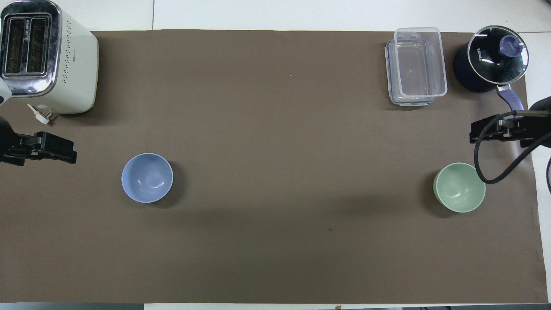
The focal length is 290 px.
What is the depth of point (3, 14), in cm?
72.2
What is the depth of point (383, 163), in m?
0.853
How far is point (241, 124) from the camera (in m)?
0.875
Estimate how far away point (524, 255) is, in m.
0.819
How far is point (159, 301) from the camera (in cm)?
81.0
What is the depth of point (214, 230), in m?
0.838
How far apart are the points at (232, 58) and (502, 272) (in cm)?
98.0
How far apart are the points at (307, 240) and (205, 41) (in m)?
0.661
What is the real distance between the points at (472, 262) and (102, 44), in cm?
125.0
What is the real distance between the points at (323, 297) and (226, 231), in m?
0.325
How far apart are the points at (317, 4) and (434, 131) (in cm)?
52.2
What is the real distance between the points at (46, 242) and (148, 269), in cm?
30.2
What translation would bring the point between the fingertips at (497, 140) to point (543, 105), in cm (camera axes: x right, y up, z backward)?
-3.9, 4.2, 13.5
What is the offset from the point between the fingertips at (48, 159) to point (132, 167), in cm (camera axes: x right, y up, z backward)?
0.1, -2.8, -30.0
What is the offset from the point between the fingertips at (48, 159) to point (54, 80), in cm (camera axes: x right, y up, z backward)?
-13.7, 18.6, -19.5
